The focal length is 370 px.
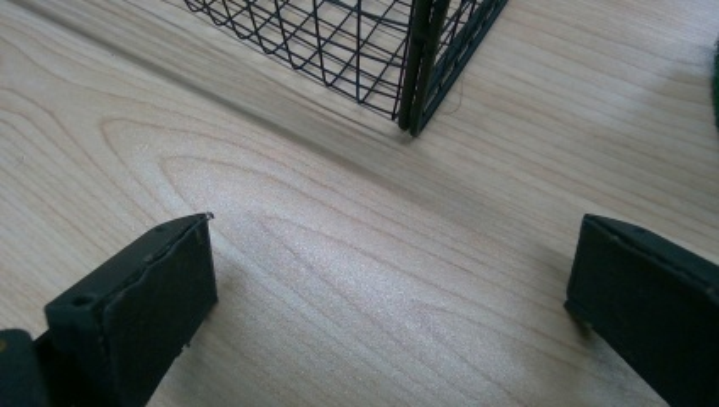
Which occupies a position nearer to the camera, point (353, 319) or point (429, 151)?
point (353, 319)

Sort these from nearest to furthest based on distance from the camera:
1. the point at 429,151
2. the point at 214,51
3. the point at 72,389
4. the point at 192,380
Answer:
1. the point at 72,389
2. the point at 192,380
3. the point at 429,151
4. the point at 214,51

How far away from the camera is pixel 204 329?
93 millimetres

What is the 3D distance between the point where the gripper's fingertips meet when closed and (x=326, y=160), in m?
0.03

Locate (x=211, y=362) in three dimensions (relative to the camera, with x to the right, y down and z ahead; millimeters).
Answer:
(-36, 39, 89)

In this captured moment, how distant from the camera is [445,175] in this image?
0.368 feet

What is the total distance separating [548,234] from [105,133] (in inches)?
5.57

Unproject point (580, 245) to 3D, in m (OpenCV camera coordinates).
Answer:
(0.047, 0.009, 0.078)

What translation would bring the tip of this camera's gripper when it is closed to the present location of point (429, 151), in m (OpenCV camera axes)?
(0.013, -0.023, 0.004)

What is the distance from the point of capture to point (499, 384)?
0.283 ft

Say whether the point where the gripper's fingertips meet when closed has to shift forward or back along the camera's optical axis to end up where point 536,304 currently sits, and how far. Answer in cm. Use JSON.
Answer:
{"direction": "back", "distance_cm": 1.8}

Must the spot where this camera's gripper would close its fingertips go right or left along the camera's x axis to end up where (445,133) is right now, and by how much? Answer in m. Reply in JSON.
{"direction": "right", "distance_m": 0.019}

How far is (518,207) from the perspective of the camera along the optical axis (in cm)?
10.7

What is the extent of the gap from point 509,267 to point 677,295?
4.1 centimetres

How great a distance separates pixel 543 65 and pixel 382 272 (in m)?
0.10

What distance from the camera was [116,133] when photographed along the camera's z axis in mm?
121

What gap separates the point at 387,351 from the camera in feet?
0.29

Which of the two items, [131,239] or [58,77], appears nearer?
[131,239]

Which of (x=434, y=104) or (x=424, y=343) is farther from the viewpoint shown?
(x=434, y=104)

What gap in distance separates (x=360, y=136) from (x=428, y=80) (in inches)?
1.25

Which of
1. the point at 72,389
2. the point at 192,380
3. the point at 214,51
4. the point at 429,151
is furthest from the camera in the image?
the point at 214,51

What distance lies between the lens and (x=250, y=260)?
3.96 inches

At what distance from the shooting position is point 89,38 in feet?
0.46

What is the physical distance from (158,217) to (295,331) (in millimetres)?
53

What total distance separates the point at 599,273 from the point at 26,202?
15.3 centimetres

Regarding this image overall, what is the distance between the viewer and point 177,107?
125 mm

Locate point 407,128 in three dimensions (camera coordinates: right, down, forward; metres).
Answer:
(0.015, -0.024, 0.116)
